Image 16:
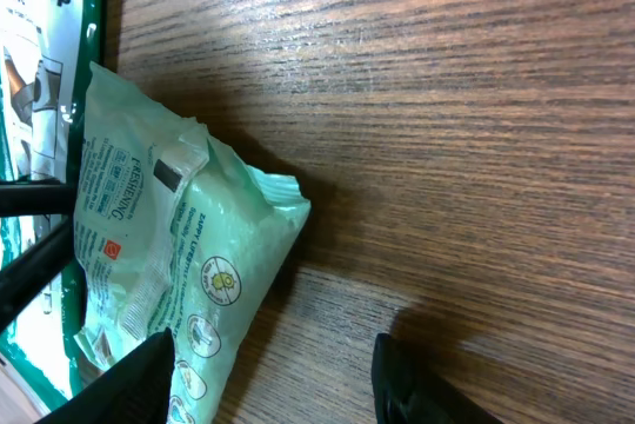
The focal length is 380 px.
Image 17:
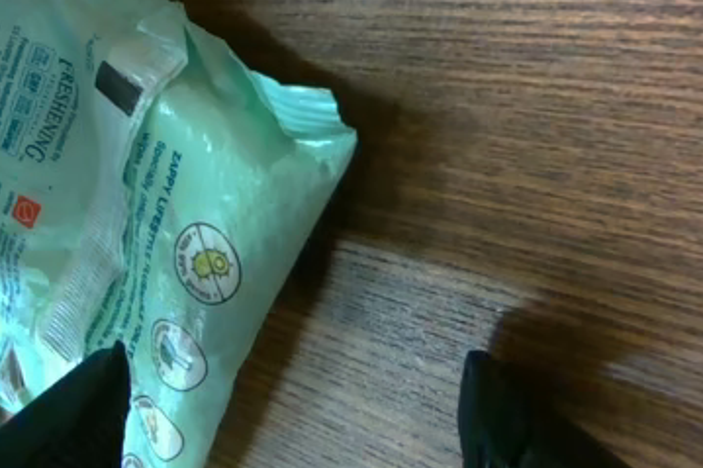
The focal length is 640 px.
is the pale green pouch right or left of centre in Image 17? left
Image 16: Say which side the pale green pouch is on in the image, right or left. left
